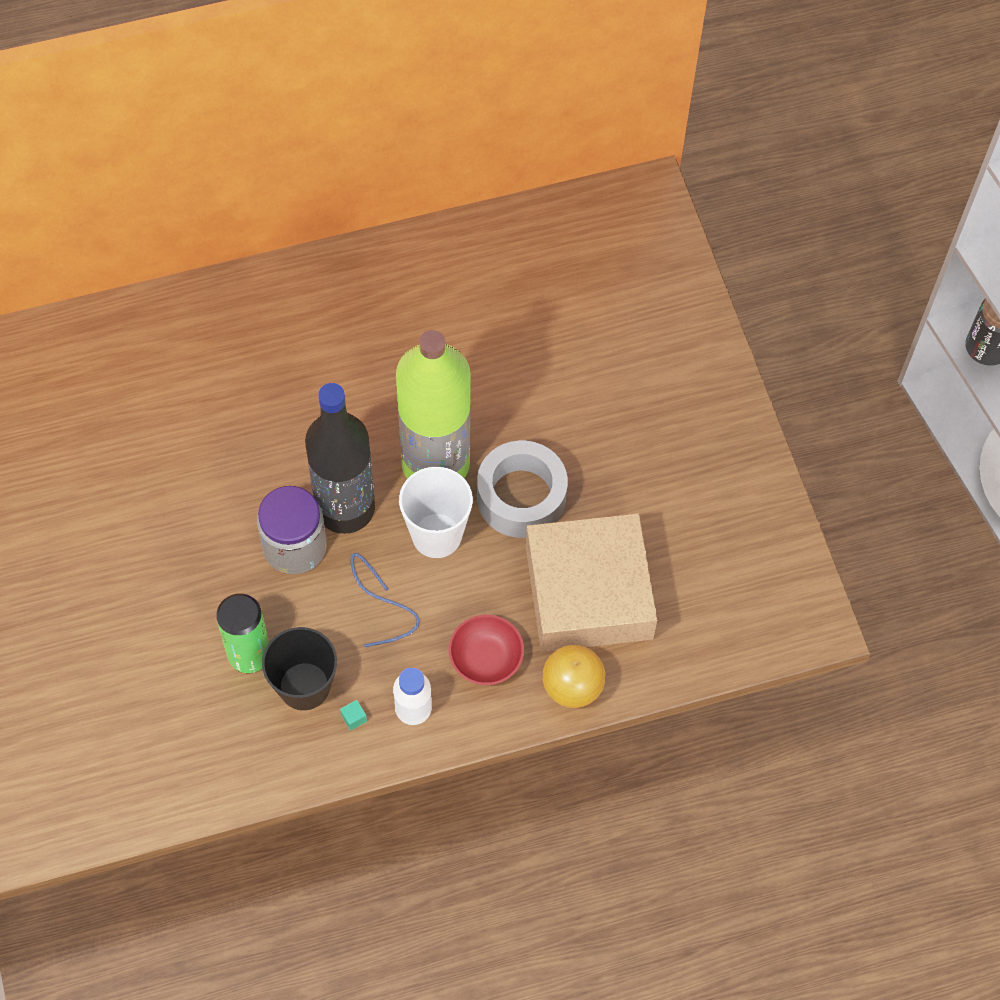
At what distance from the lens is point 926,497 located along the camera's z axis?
3.38m

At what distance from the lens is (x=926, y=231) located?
11.797ft

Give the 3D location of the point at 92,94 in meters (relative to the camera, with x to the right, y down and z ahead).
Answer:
(-0.472, -0.469, 2.406)

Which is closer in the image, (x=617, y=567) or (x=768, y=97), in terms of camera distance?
(x=617, y=567)

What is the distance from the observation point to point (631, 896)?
10.131ft

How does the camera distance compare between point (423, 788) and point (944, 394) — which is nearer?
point (423, 788)

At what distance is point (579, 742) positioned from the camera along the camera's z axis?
10.464 ft

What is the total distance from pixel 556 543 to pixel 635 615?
134mm

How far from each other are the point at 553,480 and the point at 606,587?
165mm

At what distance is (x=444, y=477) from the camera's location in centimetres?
256.3

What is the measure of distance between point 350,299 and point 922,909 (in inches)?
48.98

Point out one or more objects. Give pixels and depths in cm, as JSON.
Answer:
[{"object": "block", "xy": [353, 715], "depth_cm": 249.8}]

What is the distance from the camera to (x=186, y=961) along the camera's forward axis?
9.963 ft

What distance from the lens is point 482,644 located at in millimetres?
2560

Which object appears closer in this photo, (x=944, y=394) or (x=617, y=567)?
(x=617, y=567)

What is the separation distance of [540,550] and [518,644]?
0.12 metres

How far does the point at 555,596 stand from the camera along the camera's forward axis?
8.280ft

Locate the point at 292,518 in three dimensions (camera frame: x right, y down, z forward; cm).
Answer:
(-25.2, 2.2, 252.2)
